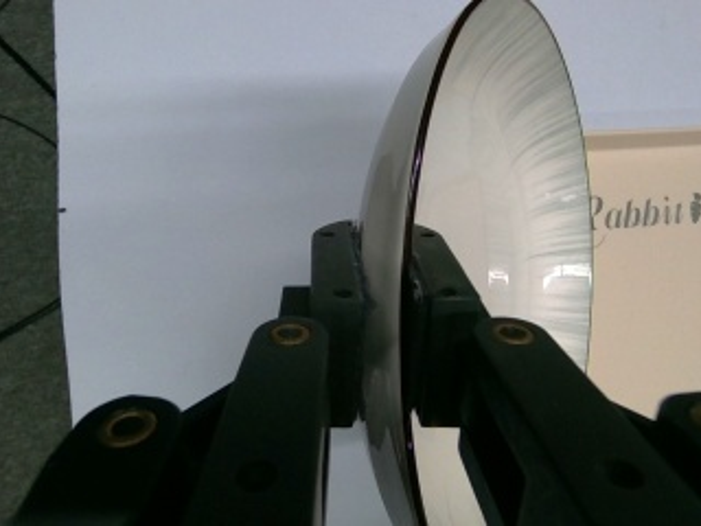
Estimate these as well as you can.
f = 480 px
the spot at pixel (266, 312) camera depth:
0.240 m
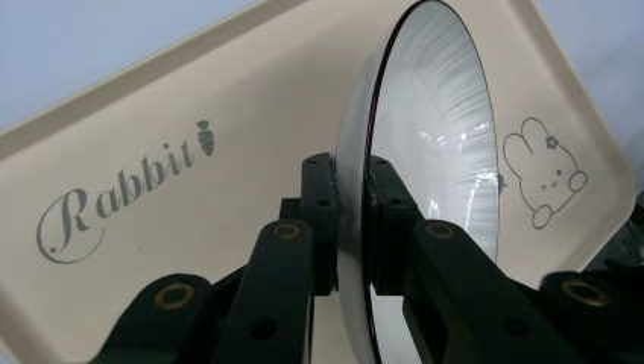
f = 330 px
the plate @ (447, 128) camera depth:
0.196 m
